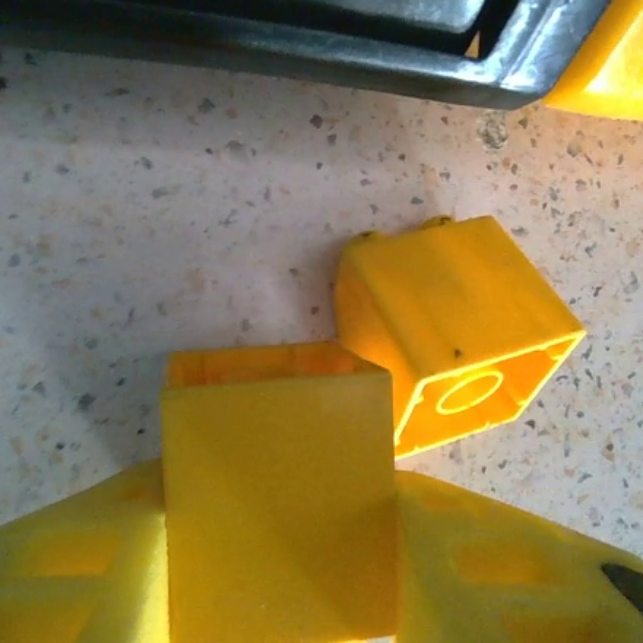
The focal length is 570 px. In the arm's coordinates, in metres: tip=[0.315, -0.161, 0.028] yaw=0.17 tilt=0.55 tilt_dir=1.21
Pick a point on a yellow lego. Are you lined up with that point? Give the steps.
Yellow lego: pixel (442, 303)
Spot straight below the gripper: (285, 500)
Offset right in the image ≈ 0.026 m
Offset up in the image ≈ 0.032 m
Image right, in the arm's axes = (cos(yaw), sin(yaw)) = (cos(0.17), sin(0.17)) = (0.986, 0.169)
Image up, in the arm's axes = (-sin(yaw), cos(yaw)) = (-0.169, 0.986)
Move = offset right × image right + offset up × image up = 0.026 × (0.986, 0.169) + 0.032 × (-0.169, 0.986) = (0.020, 0.036) m
Target = tip + move = (0.315, -0.161) + (0.020, 0.036) = (0.335, -0.125) m
Length of the move = √(0.020² + 0.036²) = 0.041 m
Lined up (within 0.02 m)? 0.041 ≥ 0.02, so no
